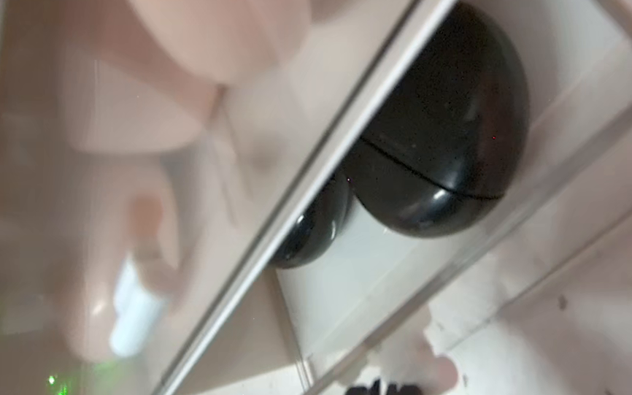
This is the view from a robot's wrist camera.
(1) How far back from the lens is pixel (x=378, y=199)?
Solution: 10.8 cm
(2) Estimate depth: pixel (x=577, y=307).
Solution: 9.5 cm
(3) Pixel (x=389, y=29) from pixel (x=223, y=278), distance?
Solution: 6.4 cm
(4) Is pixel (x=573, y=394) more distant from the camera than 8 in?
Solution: no
